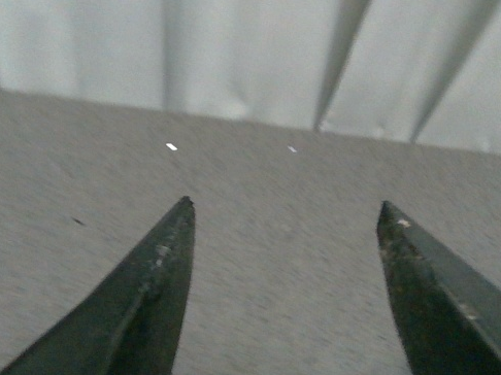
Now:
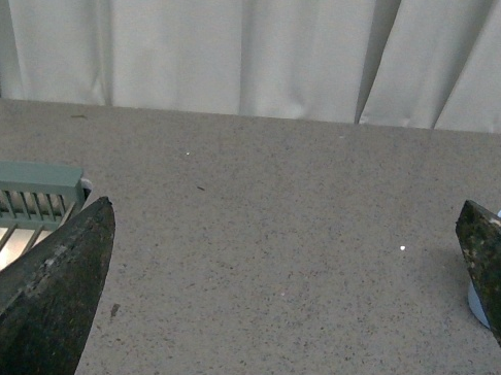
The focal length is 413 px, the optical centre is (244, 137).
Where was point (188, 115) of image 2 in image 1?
[94, 108]
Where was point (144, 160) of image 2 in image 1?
[11, 172]
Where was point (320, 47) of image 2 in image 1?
[269, 29]
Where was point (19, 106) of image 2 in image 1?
out of view
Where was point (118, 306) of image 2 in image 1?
out of view
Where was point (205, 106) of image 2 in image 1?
[119, 96]
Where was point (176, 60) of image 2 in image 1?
[75, 33]
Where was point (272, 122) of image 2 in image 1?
[205, 123]
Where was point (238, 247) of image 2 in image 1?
hidden
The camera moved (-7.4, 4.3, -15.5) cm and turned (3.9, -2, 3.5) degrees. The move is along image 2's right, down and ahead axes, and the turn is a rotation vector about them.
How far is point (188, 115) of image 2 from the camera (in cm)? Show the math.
Same point in image 1: (94, 108)
Lens distortion: small
With the camera's turn undone = (94, 108) rotated by (-3.9, 2, -3.5) degrees = (110, 145)
Disparity in x = 110 - 188 = -78 px
Pixels from centre = 110 - 244 = -134 px
Depth = (focal length * move right - pixels from centre * move ahead) / disparity = (413 * (-7.4) - (-134) * (-15.5)) / (-78) = (-3056.2 - 2077) / (-78) = -5133.2 / (-78) = 65.8 cm
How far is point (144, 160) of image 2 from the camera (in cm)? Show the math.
Same point in image 1: (11, 172)
Lens distortion: small
With the camera's turn undone = (11, 172) rotated by (-3.9, 2, -3.5) degrees = (31, 213)
Disparity in x = 31 - 144 = -113 px
Pixels from centre = 31 - 244 = -213 px
Depth = (focal length * move right - pixels from centre * move ahead) / disparity = (413 * (-7.4) - (-213) * (-15.5)) / (-113) = (-3056.2 - 3301.5) / (-113) = -6357.7 / (-113) = 56.3 cm
